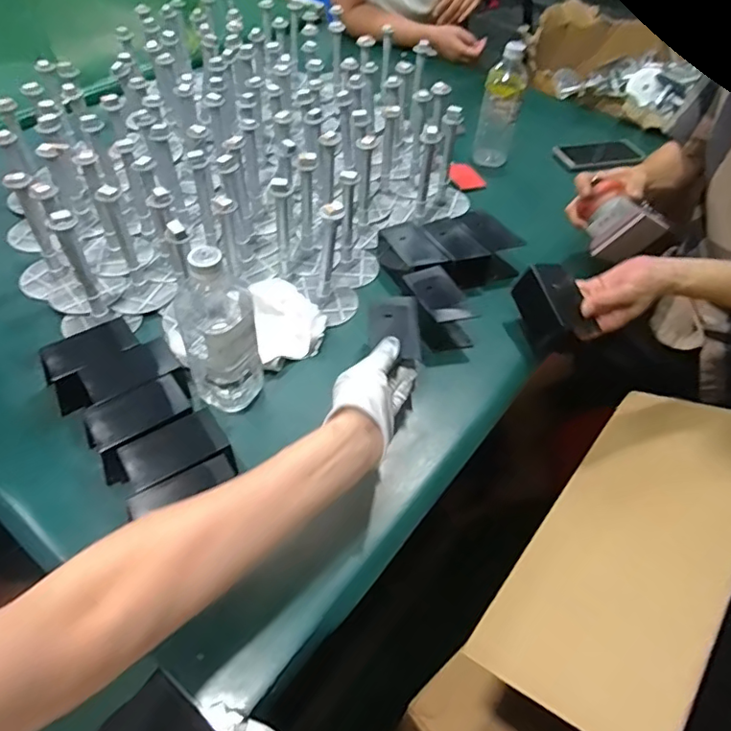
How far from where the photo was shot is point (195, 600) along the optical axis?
380 mm

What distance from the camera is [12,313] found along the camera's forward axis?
715mm

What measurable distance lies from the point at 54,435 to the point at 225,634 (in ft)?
0.967

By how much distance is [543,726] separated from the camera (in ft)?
2.409

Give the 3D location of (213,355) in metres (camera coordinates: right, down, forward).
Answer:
(-0.149, -0.010, 0.532)

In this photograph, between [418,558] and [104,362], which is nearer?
[104,362]

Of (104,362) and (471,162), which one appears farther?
(471,162)

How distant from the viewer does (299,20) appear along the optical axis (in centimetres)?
109.5

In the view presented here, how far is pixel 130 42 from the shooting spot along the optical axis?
97.0 centimetres

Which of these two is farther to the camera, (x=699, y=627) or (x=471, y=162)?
(x=471, y=162)

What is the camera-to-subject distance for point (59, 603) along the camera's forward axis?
0.321m

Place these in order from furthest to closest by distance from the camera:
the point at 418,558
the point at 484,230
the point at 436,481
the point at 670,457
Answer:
the point at 418,558 → the point at 484,230 → the point at 670,457 → the point at 436,481

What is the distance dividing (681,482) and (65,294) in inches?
32.57

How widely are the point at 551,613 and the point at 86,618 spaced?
0.469 meters

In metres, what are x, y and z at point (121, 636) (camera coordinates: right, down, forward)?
(-0.149, 0.165, 0.331)

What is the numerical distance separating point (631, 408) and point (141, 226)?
778 millimetres

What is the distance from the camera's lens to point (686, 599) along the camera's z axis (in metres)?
0.561

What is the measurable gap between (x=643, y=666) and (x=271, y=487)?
15.93 inches

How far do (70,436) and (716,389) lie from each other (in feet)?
3.151

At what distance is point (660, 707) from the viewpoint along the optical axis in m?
0.489

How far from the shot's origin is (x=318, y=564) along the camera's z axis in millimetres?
511

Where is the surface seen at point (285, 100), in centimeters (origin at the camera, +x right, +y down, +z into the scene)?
(-12.7, -42.2, 86.2)

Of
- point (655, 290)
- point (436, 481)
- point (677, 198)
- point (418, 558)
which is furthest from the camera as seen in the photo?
point (418, 558)
